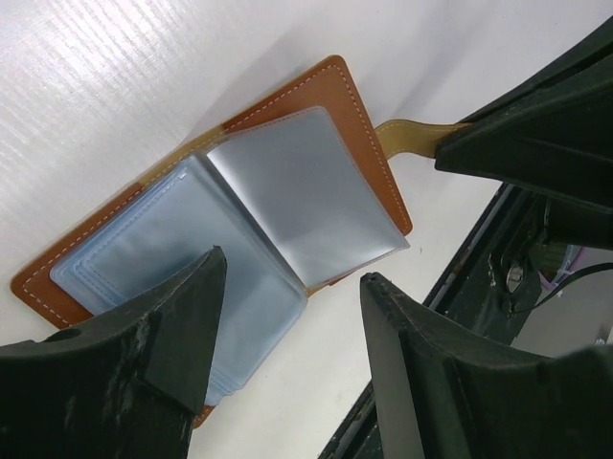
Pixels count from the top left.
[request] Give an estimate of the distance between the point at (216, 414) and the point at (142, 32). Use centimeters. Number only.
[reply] 17.6
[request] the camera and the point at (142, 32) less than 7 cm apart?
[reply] no
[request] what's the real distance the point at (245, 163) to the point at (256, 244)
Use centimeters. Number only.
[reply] 3.8
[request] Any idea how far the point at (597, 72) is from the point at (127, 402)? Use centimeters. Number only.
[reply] 17.3
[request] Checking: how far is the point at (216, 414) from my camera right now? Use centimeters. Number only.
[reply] 18.8
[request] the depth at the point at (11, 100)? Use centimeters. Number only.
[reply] 12.3
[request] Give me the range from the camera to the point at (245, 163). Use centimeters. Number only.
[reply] 15.6
